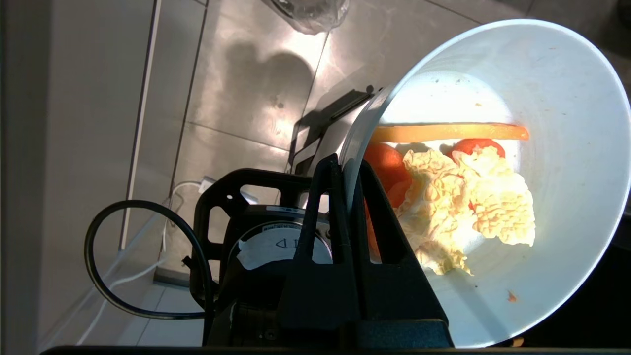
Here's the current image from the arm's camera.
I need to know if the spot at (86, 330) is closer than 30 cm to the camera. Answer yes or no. no
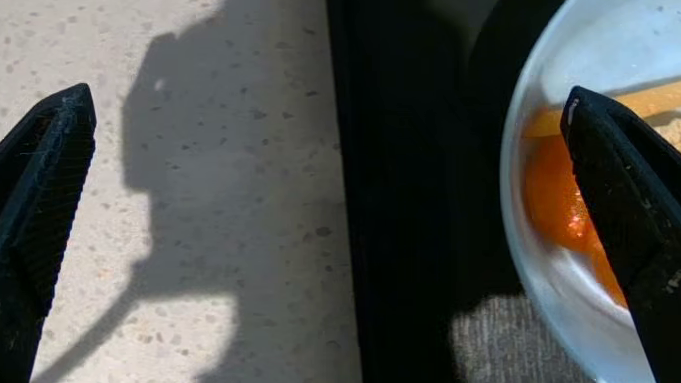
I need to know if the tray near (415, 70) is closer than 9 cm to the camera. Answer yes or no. no
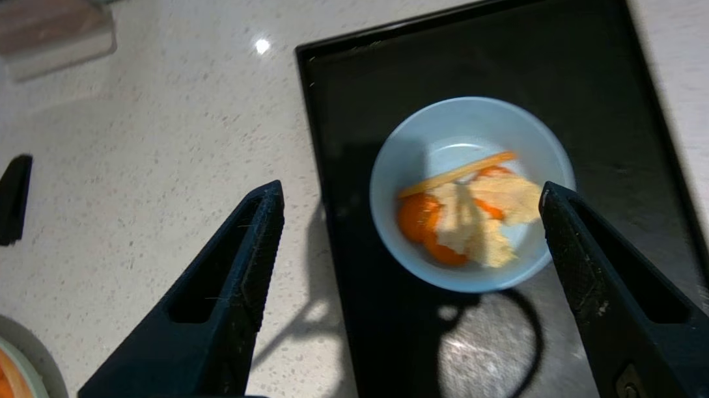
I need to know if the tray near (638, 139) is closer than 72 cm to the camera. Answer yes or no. yes
